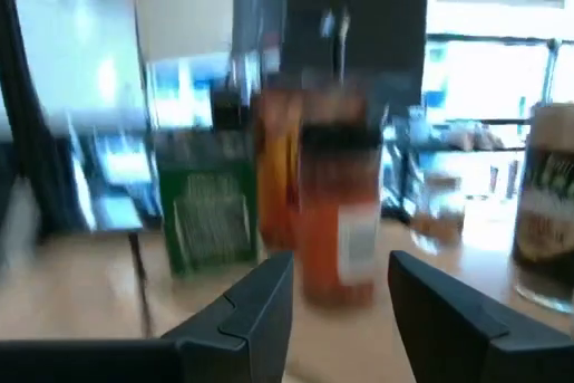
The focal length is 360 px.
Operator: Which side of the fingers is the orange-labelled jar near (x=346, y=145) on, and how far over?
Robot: 17 mm right to line up with the orange-labelled jar near (x=346, y=145).
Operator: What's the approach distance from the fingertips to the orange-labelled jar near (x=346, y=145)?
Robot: Approx. 181 mm.
